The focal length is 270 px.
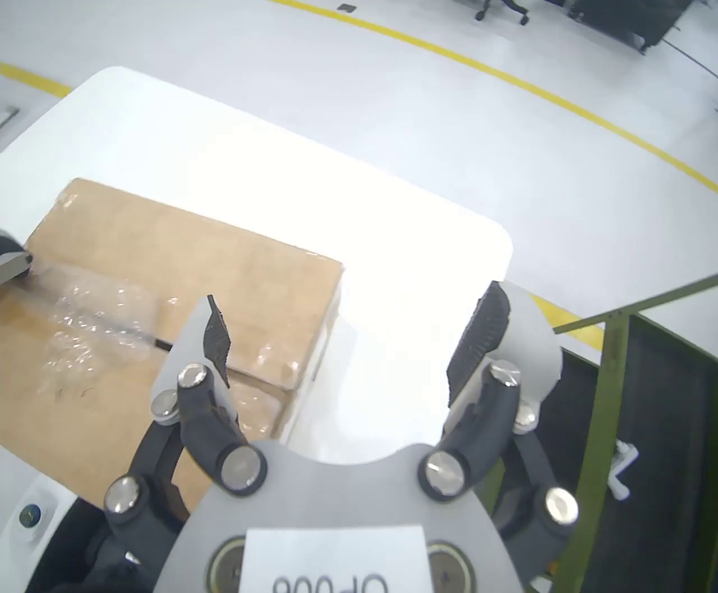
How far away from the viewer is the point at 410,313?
1.329 feet

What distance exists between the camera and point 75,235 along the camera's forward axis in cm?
24.9

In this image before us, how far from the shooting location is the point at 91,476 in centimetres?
18.1

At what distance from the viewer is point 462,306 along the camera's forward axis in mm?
411

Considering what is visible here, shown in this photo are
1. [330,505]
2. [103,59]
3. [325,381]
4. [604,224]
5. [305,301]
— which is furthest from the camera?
[103,59]

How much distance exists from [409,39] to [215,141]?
1900 millimetres

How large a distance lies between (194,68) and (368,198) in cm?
173.1

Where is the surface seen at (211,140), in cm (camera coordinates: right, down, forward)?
(-25.6, -28.2, 50.7)

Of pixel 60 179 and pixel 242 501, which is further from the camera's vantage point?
pixel 60 179

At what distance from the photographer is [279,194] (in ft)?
1.538

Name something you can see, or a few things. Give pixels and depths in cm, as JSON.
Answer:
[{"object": "green rack", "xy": [609, 392], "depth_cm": 52.9}]

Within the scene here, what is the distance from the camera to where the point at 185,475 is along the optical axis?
0.182m

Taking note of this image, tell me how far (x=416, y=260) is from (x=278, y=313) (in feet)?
0.911

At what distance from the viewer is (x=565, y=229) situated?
120.2cm

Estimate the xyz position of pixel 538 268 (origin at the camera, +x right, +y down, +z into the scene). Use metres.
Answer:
(0.842, -0.084, 1.124)

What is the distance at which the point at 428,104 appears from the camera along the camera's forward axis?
1447 millimetres

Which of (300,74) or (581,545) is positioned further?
(300,74)

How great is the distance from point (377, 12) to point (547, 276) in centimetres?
207.9
